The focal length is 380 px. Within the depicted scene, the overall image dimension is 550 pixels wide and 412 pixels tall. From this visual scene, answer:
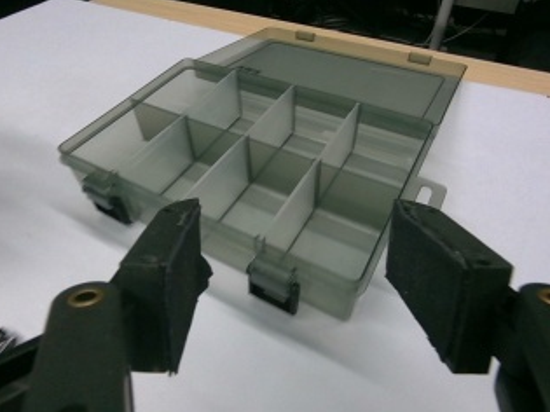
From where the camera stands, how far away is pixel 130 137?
10.67 inches

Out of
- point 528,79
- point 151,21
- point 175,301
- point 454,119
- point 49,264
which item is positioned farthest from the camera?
point 151,21

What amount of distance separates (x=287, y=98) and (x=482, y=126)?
155mm

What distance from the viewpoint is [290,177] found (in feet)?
0.77

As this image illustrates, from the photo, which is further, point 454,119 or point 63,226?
point 454,119

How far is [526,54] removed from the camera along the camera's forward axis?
0.84 metres

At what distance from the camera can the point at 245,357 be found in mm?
183

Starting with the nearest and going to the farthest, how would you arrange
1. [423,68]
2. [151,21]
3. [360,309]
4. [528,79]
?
1. [360,309]
2. [423,68]
3. [528,79]
4. [151,21]

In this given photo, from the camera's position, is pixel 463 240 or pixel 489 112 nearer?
pixel 463 240

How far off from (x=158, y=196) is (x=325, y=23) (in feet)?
6.36

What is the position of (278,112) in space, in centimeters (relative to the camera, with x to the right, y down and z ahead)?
(0.2, -6.4, 25.9)

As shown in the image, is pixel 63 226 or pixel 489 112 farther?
pixel 489 112

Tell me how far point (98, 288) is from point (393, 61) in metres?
0.36

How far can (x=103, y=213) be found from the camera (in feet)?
0.79

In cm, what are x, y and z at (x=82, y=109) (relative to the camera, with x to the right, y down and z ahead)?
(-17.0, -8.6, 32.9)

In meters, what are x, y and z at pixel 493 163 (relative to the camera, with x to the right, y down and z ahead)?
(0.152, -0.030, 0.268)

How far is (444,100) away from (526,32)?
804 mm

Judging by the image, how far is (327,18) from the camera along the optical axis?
6.293ft

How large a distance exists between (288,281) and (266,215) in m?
0.07

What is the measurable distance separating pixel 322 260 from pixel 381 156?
0.10 m

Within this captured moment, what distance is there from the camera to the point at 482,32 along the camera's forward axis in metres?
1.72

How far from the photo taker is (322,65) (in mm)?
362

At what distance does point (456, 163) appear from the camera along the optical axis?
0.885ft
